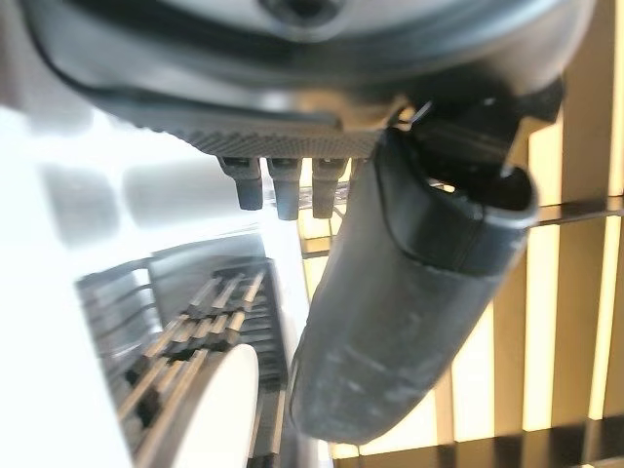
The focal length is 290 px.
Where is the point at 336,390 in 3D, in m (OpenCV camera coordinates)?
(0.003, 0.037, 0.076)

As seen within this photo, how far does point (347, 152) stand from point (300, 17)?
1.53 inches

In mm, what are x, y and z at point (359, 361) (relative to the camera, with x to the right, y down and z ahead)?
(8, 26, 68)

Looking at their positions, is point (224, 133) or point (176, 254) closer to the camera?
point (224, 133)

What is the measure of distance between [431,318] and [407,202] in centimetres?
2.3

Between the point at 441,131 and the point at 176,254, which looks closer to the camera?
the point at 441,131

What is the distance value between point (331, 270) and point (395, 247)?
20 millimetres

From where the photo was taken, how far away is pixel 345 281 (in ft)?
0.210

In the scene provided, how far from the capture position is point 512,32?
0.040 metres

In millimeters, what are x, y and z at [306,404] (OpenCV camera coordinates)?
(-5, 45, 86)

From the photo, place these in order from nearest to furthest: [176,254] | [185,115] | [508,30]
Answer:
1. [508,30]
2. [185,115]
3. [176,254]

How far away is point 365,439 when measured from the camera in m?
0.085

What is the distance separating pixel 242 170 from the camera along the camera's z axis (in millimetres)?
123

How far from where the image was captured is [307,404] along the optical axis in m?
0.085

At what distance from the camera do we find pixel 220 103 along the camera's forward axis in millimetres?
55

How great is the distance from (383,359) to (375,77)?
5.5 cm

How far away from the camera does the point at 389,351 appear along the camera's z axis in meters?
0.063

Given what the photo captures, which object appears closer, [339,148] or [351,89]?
[351,89]

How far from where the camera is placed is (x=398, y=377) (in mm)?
67

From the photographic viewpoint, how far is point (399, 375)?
66 mm

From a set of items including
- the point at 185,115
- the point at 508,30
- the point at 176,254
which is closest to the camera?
the point at 508,30

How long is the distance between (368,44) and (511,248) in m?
0.039

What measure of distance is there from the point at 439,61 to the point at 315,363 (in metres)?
0.069
